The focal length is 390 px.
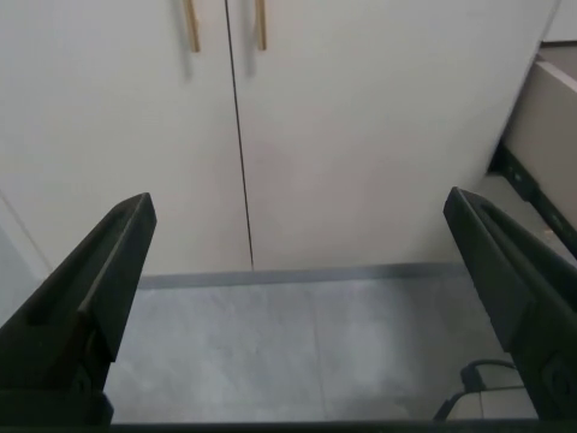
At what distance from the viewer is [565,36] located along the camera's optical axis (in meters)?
0.53

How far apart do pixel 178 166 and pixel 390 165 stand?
0.35m

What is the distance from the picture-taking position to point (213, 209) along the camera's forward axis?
2.276ft

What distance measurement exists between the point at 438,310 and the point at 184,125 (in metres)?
0.70

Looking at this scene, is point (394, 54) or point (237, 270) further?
point (237, 270)

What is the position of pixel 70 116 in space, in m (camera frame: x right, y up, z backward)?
(-0.309, 0.143, -0.539)

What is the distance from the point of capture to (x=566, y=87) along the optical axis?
519 mm

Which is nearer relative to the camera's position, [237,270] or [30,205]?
[30,205]

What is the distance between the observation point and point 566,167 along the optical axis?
52.9 centimetres

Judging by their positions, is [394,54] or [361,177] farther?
[361,177]

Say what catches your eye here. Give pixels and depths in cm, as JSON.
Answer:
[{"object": "cabinet doors", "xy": [232, 143], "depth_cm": 60.1}]

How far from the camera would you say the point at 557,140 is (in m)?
0.54

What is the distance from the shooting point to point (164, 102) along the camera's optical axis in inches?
21.34

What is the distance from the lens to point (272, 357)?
821 mm

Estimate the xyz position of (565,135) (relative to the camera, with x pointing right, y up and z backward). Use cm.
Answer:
(36.9, 10.8, -52.7)

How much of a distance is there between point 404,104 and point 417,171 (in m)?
0.14

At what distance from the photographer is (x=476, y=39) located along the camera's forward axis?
1.720 ft

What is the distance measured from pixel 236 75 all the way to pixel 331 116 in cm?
15.2
